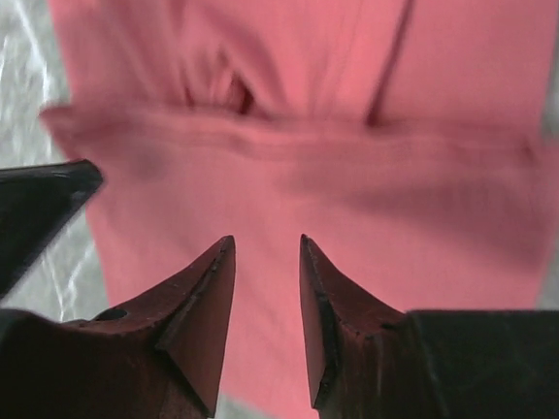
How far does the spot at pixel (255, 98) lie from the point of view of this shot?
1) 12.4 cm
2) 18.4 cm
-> 2
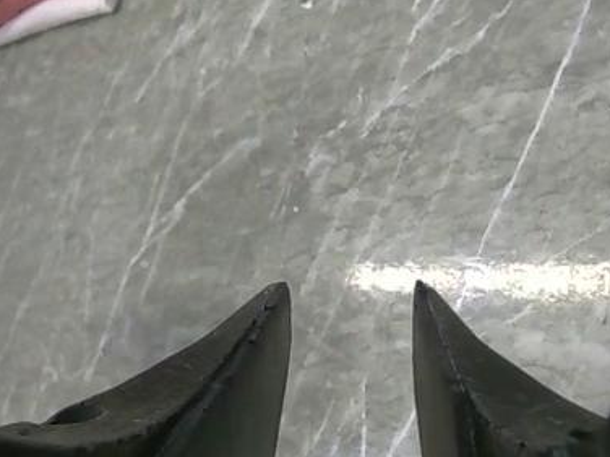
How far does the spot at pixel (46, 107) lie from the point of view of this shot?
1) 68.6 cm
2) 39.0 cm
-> 1
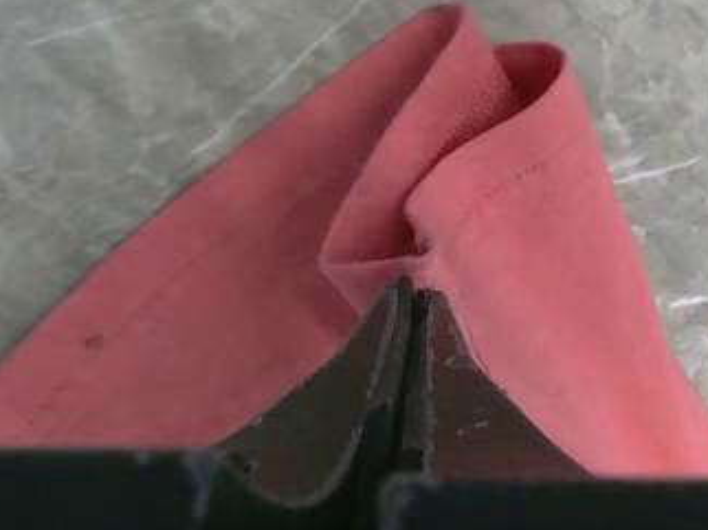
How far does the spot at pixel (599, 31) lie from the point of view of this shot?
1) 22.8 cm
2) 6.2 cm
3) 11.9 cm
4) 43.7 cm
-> 1
